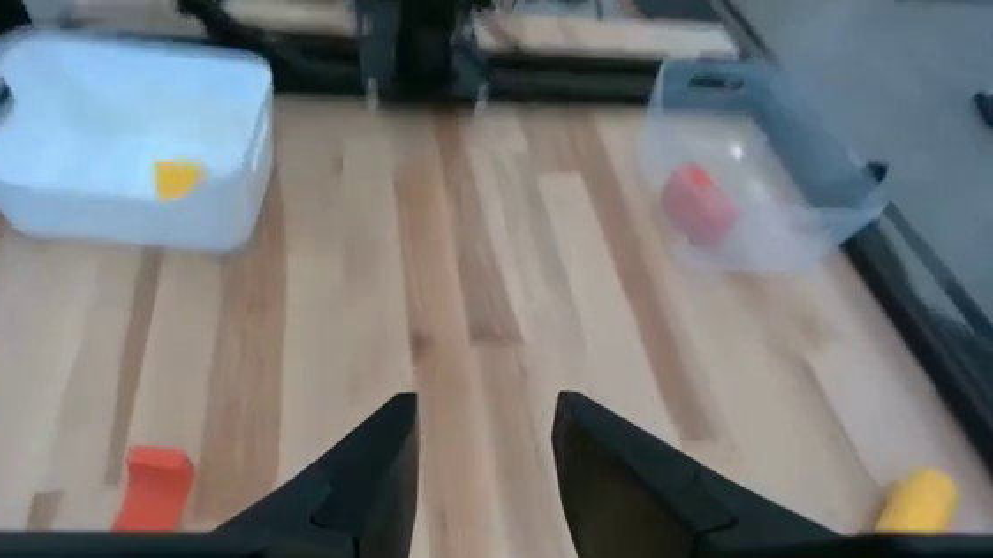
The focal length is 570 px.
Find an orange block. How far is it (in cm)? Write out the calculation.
Location: (154, 486)
Endpoints: (124, 484), (188, 498)
Size in pixels = √((188 − 124)² + (498 − 484)²) = 66 px
Real size ≈ 3.4 cm
Distance = focal length × real size ÷ size in pixels = 570 × 3.4 ÷ 66 = 29.4 cm
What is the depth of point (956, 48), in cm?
291.9
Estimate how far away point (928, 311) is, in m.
0.466
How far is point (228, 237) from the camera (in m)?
0.419
